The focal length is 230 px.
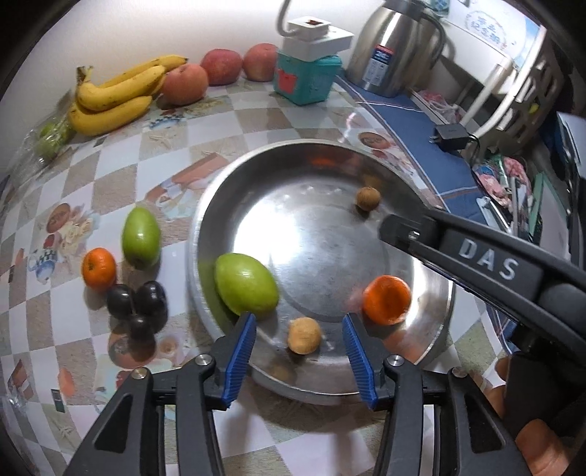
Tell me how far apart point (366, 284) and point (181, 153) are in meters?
0.242

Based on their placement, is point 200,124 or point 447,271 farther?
point 200,124

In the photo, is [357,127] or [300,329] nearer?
[300,329]

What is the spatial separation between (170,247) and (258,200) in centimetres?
9.2

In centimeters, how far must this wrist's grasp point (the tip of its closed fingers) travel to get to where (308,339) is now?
2.6

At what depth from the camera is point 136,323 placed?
127 millimetres

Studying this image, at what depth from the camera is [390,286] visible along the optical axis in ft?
0.524

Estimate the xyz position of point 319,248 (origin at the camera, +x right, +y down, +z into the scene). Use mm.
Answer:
(21, -8, 199)

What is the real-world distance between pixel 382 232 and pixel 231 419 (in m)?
0.174

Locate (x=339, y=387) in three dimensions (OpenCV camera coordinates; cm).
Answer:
(2.9, 8.8, 13.3)

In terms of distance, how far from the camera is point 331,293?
0.609 ft

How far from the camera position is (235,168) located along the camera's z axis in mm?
177

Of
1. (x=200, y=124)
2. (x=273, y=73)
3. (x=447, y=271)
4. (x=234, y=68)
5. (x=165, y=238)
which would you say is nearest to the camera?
(x=447, y=271)

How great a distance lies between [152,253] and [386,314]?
0.184m

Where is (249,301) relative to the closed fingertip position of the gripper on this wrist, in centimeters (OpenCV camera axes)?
(-3.0, -0.7, 1.0)

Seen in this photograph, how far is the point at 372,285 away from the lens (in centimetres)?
17.0

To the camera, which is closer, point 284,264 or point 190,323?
point 190,323

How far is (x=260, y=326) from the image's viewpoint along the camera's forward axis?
16.4 centimetres

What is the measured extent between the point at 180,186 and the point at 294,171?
11.8 cm

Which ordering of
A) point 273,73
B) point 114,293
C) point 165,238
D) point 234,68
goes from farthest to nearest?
point 273,73 > point 234,68 > point 165,238 > point 114,293

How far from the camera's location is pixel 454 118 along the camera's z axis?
0.400 m

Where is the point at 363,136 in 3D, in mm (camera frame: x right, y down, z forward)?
(95, -174, 278)

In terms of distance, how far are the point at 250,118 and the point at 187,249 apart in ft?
0.680

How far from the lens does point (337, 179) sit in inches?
8.98

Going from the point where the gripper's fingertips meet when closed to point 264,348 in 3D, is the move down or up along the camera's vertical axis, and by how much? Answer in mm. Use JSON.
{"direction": "down", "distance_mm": 30}

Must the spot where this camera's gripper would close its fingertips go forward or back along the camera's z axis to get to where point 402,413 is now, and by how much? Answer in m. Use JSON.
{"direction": "back", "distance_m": 0.082}

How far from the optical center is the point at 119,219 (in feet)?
0.568
